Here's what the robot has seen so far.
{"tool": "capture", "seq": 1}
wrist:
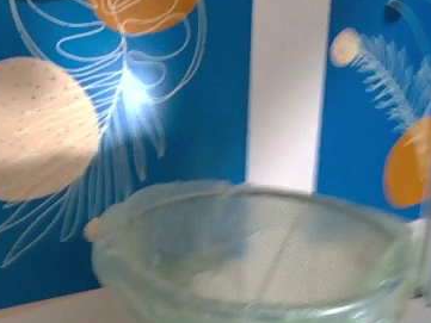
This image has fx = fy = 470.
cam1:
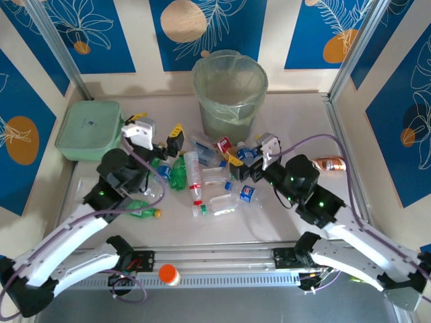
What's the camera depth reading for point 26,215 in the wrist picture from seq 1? It's roughly 56 cm from the lens.
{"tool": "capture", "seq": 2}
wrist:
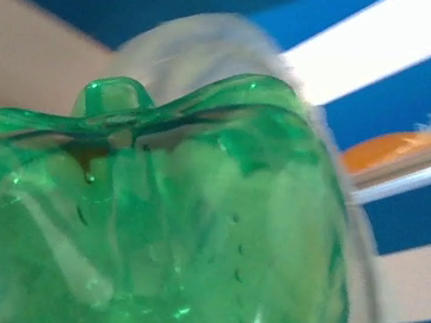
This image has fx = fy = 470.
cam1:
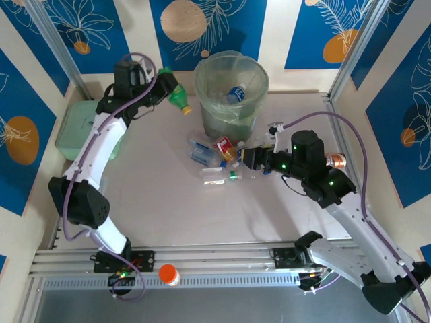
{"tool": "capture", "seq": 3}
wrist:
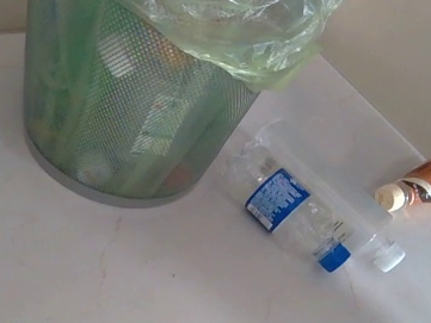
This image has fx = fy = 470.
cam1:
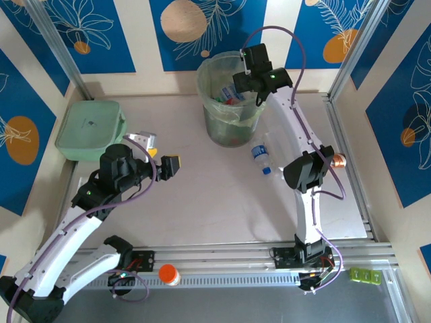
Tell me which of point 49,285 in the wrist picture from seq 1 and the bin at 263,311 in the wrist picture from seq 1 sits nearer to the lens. I'd say the bin at 263,311 in the wrist picture from seq 1.
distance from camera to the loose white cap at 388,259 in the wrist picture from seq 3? It's roughly 51 cm from the lens.
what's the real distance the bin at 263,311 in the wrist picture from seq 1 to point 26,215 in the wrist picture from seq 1 ~36 cm
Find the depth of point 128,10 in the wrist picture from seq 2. I'd estimate 42 cm.
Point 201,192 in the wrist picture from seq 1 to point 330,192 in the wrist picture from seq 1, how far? Estimated: 31 cm.
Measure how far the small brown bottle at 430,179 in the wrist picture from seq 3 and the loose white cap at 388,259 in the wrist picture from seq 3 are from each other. It's about 17 cm.
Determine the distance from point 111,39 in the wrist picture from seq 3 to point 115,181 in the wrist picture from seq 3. Estimated: 15 cm.
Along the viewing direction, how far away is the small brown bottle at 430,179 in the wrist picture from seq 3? I'd estimate 63 cm.
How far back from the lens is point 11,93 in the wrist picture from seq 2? I'd estimate 50 cm.
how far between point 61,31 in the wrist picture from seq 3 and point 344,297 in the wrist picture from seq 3 About 38 cm, straight-line.
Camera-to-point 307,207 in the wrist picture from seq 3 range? Its depth is about 50 cm.
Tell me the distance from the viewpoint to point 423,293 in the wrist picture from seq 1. 93 cm from the camera.
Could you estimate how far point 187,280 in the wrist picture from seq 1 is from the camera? That's 54 cm.
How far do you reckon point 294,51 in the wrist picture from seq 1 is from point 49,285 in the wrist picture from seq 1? Close to 47 cm.
